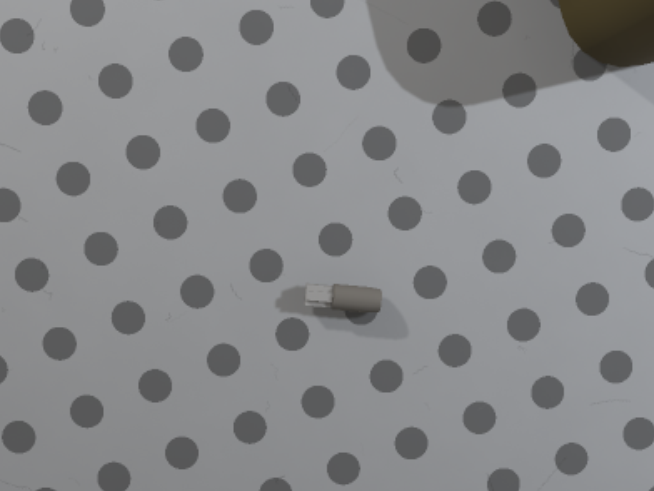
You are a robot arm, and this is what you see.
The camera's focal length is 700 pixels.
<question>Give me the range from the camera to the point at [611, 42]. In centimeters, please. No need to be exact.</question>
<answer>roughly 37 cm</answer>
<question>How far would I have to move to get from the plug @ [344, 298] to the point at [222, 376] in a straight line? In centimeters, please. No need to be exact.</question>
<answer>roughly 8 cm</answer>
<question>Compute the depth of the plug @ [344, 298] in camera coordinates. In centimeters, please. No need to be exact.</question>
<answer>roughly 39 cm</answer>
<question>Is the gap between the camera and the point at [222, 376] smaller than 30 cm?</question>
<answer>no</answer>
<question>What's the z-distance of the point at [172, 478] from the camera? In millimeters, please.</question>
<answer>roughly 399 mm</answer>
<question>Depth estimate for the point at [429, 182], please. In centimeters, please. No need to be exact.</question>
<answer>roughly 40 cm</answer>
